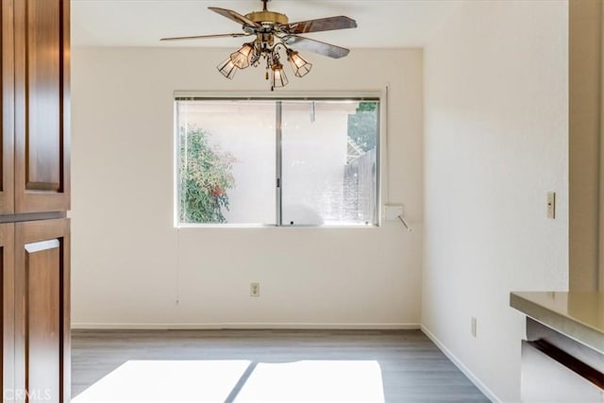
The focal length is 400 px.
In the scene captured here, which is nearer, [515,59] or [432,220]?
[515,59]

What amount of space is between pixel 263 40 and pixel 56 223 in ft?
5.51

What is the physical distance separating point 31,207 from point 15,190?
0.09 m

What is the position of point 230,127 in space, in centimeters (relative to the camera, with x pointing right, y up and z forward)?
(-65, 68, 371)

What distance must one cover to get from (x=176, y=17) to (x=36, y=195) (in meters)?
2.31

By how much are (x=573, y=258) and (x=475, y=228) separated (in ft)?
3.14

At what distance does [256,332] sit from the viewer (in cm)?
354

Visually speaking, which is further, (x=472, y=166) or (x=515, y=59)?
(x=472, y=166)

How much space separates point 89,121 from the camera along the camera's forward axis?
142 inches

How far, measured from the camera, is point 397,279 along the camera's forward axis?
366 cm

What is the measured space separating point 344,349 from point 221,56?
2.72 m

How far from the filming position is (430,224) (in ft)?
11.3

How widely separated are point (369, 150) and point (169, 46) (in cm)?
201

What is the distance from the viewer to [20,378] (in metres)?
1.07

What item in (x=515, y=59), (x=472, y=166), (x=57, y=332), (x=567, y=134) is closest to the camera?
(x=57, y=332)

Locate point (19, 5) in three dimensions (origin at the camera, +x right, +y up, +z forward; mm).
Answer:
(-733, 509, 1050)

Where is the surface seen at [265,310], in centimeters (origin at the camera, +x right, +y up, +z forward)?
(-33, -98, 366)

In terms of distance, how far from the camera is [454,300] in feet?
9.57

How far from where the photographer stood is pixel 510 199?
2.15m

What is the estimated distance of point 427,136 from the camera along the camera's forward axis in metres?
3.48

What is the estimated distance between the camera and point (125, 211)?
11.9 ft

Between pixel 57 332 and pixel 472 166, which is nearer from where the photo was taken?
pixel 57 332

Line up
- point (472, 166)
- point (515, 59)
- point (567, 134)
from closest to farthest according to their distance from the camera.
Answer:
1. point (567, 134)
2. point (515, 59)
3. point (472, 166)
